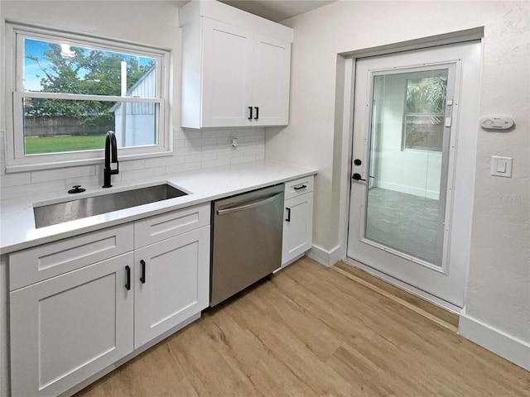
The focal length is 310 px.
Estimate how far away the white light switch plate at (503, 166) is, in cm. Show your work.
Endpoints: (501, 156), (501, 177)
Actual span: about 12.2 cm
Span in pixels = 177 - 156 = 21 px
Distance = focal length * actual span / span in pixels = 310 * 12.2 / 21 = 180.1 cm
